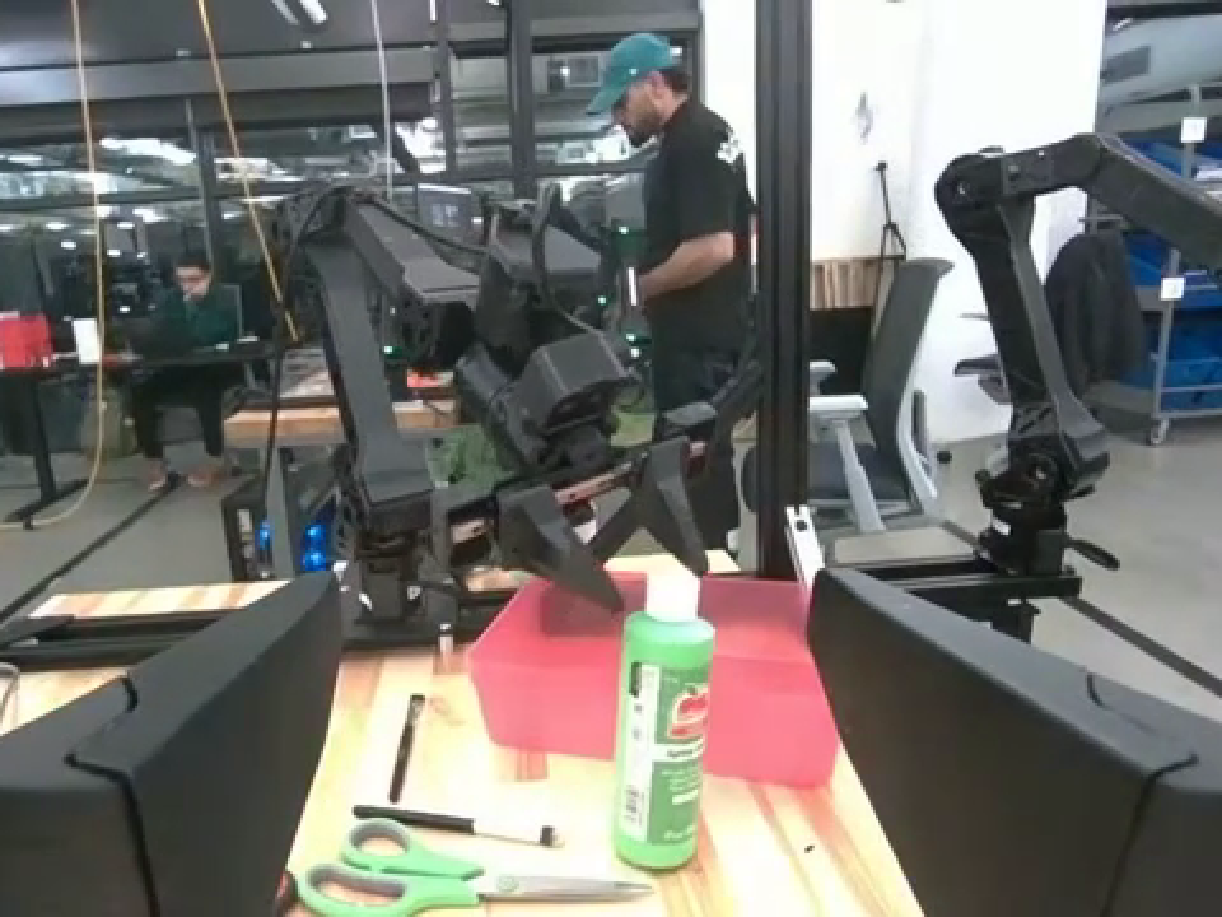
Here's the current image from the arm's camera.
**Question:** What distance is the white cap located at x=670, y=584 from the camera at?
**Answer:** Relative to the camera, the white cap located at x=670, y=584 sits at a depth of 0.445 m.

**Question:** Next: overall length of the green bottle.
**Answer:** The estimate for the length of the green bottle is 0.167 m.

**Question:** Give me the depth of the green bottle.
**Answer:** The depth of the green bottle is 0.450 m.

